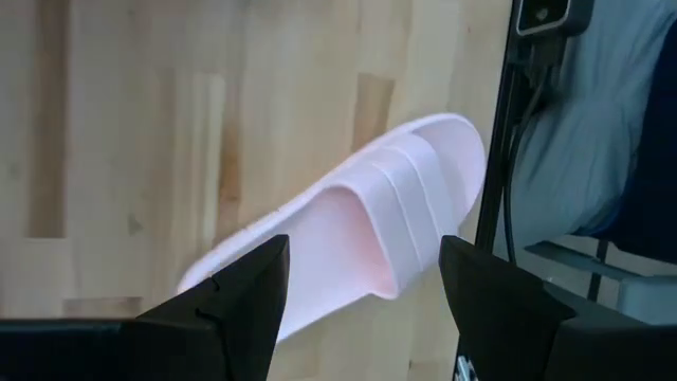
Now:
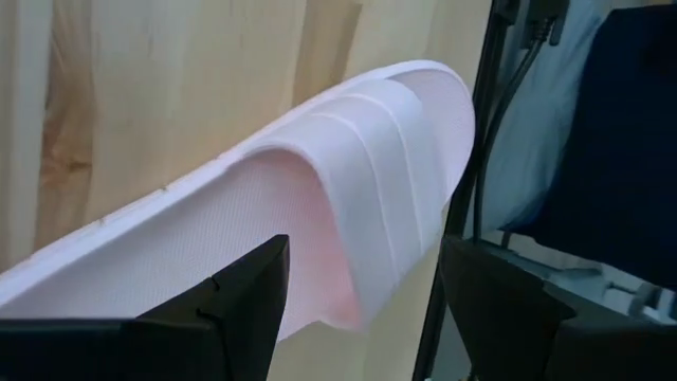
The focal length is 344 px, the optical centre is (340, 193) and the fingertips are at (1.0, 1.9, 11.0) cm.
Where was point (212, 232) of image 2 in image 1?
[305, 235]
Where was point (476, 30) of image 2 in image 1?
[491, 78]
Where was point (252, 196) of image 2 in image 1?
[328, 216]
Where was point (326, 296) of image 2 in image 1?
[375, 278]
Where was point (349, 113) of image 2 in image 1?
[383, 162]
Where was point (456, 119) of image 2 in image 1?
[469, 154]
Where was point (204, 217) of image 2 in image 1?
[300, 226]
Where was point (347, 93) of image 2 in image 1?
[384, 145]
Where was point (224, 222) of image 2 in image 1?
[312, 229]
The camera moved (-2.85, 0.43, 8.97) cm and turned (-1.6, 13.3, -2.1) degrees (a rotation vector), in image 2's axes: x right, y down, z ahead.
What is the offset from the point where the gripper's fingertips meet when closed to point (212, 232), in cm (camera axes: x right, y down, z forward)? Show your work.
In image 1: (305, 235)
Lens distortion: small
Without the rotation = (305, 235) rotated by (1.6, -13.3, 2.1) degrees = (220, 224)
Shift in x = 220 − 212 = 8 px, too small to triangulate
Estimated depth ≈ 15.7 cm
Right of the camera = (x − centre x) × depth ÷ focal length = (212 − 340) × 15.7 ÷ 344 = -5.8 cm
Down from the camera = (y − centre y) × depth ÷ focal length = (232 − 193) × 15.7 ÷ 344 = 1.8 cm
From the fingertips = (right, down, depth) − fingertips = (-5.8, 1.8, 15.7) − (1.0, 1.9, 11.0) = (-6.8, -0.1, 4.7) cm
Between the fingers? no
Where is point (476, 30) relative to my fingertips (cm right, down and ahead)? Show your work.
In image 1: (491, 78)
Lens distortion: small
Without the rotation = (491, 78) rotated by (1.6, -13.3, 2.1) degrees = (408, 80)
Shift in x = 408 − 476 = -68 px
Pixels from centre = 408 − 340 = 68 px
Depth = (focal length × move right − pixels from centre × move ahead) ÷ shift = (344 × (-2.85) − 68 × 8.97) ÷ (-68) = (-980.4 − 609.96) ÷ (-68) = -1590.36 ÷ (-68) = 23.4 cm
Right of the camera = (x − centre x) × depth ÷ focal length = (476 − 340) × 23.4 ÷ 344 = 9.3 cm
Down from the camera = (y − centre y) × depth ÷ focal length = (30 − 193) × 23.4 ÷ 344 = -11.1 cm
From the fingertips = (right, down, depth) − fingertips = (9.3, -11.1, 23.4) − (1.0, 1.9, 11.0) = (8.3, -13.0, 12.4) cm
Between the fingers? no
